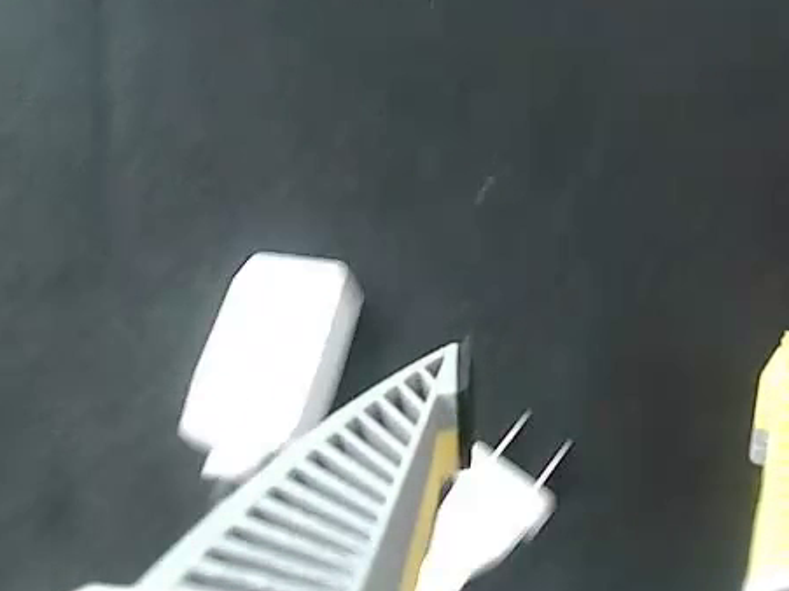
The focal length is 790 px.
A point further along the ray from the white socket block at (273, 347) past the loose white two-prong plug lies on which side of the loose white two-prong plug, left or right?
Right.
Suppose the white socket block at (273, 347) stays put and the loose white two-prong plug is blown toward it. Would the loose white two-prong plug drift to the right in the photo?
No.
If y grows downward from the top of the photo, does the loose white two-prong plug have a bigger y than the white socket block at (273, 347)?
Yes.
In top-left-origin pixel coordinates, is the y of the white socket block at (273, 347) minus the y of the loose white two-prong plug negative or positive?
Negative.
